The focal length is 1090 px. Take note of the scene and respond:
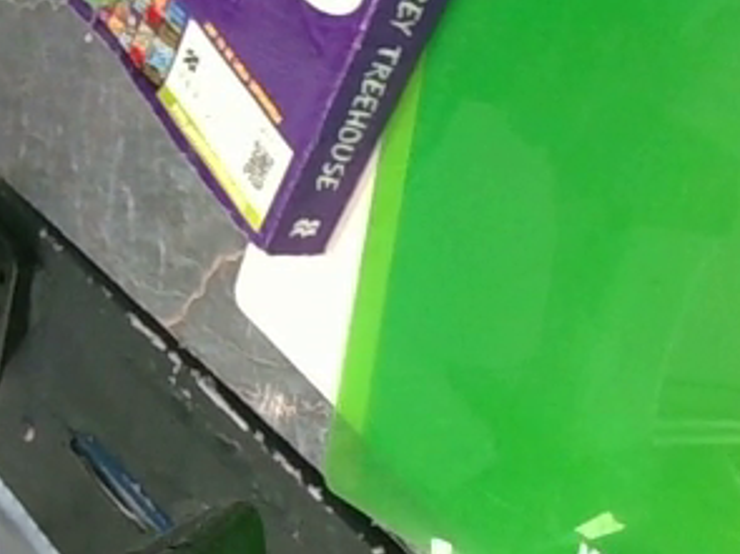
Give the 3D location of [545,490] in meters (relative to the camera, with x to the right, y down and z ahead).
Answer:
(0.043, 0.052, 0.258)

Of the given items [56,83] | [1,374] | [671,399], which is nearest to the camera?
[671,399]

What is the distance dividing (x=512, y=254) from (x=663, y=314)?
5.1 cm

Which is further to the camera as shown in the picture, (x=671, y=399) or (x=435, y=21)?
(x=435, y=21)

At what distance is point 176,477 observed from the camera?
40.7cm

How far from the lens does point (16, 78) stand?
49.3cm

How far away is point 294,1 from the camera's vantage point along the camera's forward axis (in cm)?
30.7

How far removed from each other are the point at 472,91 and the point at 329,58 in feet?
0.128

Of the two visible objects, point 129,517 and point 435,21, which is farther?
point 129,517

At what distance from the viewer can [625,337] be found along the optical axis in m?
0.239

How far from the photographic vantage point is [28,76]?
0.483 m

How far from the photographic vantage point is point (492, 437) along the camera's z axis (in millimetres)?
274

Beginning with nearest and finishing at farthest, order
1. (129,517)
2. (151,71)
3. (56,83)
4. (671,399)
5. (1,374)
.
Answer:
(671,399) < (151,71) < (129,517) < (56,83) < (1,374)

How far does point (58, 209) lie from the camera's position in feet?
1.535

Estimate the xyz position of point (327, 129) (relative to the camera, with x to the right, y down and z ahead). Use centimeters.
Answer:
(-1.0, -3.9, 30.3)

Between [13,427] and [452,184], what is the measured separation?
0.917 feet

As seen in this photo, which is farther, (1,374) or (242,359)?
(1,374)

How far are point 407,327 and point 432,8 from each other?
0.084 m

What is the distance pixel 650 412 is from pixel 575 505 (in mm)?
33

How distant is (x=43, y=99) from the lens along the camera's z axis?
474 mm

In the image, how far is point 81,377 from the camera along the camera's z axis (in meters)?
0.454

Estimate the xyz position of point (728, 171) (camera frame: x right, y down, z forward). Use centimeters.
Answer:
(7.4, -2.2, 21.8)

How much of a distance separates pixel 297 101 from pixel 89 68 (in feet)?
0.541
